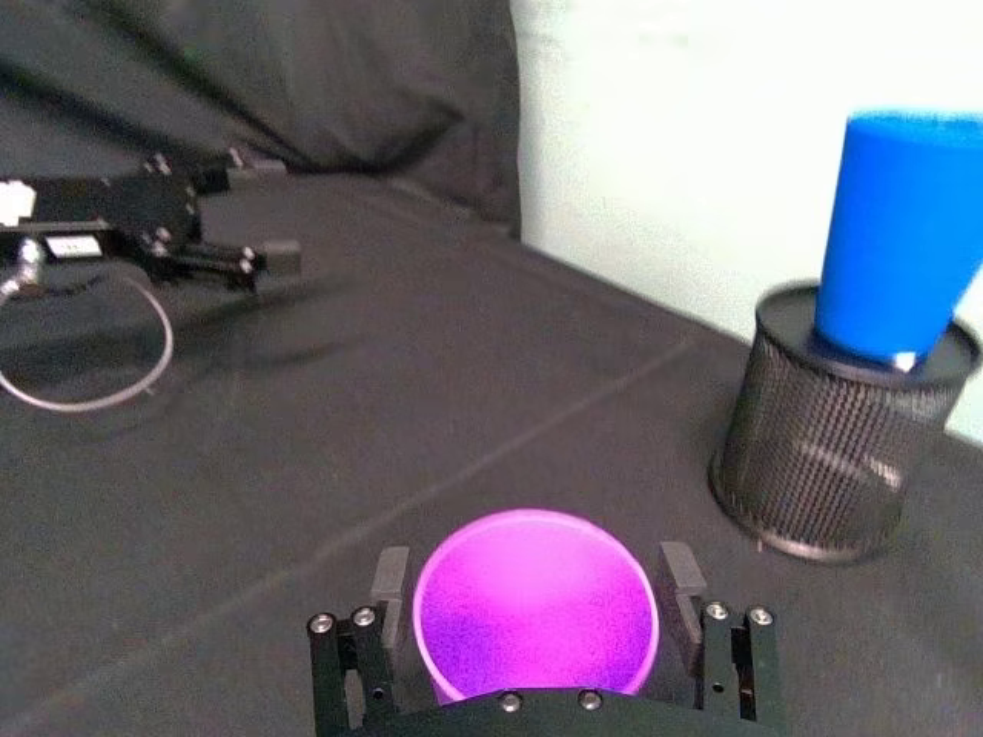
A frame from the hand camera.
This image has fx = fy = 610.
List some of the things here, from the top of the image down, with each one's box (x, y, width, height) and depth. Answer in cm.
- blue cup: [816, 112, 167, 256]; 20.6 cm
- black mesh pen holder: [710, 287, 270, 275]; 24.6 cm

